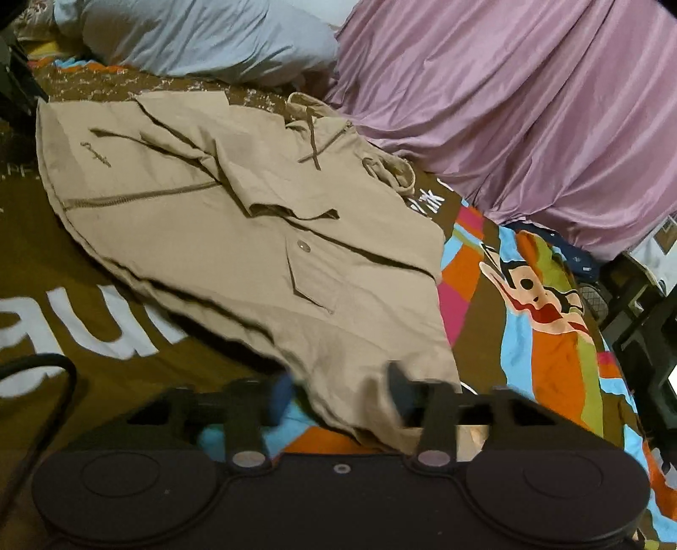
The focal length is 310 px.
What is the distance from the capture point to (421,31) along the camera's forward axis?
0.920 m

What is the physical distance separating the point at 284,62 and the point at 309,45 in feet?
0.434

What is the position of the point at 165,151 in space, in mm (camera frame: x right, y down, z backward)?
(-207, -165, -302)

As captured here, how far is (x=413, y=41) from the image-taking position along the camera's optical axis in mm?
950

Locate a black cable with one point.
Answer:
[70,375]

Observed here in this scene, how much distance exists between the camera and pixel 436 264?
0.425 metres

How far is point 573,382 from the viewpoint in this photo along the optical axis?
1.142 feet

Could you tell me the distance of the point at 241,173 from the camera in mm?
308

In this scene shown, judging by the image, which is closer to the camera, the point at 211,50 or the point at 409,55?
the point at 211,50

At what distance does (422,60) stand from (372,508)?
1290 mm

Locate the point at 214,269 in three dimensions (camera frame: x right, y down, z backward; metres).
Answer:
(-0.088, -0.016, -0.207)

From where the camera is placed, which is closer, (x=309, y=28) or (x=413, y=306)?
(x=413, y=306)

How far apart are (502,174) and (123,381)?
136.9 centimetres

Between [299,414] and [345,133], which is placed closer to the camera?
[299,414]

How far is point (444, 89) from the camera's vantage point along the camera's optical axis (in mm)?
898

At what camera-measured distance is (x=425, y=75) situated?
0.893 m

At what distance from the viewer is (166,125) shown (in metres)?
0.334

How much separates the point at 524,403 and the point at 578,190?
1.404 meters

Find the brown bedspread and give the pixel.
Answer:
[546,339]
